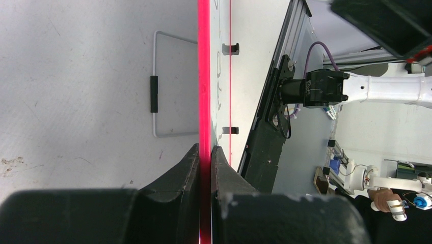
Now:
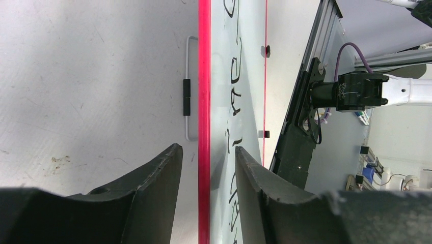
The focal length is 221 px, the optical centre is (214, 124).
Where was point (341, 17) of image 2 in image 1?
[310, 15]
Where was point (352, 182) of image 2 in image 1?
[320, 173]
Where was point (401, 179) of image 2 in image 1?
[363, 169]
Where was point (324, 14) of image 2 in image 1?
[294, 13]
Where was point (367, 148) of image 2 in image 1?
[334, 141]
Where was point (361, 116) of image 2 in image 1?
[329, 111]
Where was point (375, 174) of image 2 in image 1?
[341, 165]
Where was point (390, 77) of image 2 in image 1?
[350, 74]
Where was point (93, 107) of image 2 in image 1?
[50, 105]
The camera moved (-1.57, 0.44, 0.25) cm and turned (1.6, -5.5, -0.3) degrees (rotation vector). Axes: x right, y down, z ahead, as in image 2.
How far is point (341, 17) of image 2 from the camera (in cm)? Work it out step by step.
Match in image 1: (310, 15)
Lens distortion: small
Corrected for the turn = (310, 15) rotated by (-1.6, 5.5, 0.3) degrees = (335, 18)
Shift in x = 335 - 341 = -6 px, too small to triangulate
Estimated depth ≈ 66.6 cm
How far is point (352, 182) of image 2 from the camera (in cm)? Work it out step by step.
Match in image 1: (320, 173)
Lens distortion: small
Corrected for the turn = (320, 173) rotated by (-1.6, 5.5, 0.3) degrees = (348, 183)
Shift in x = 348 - 352 = -4 px, too small to triangulate
Estimated depth ≈ 77.9 cm
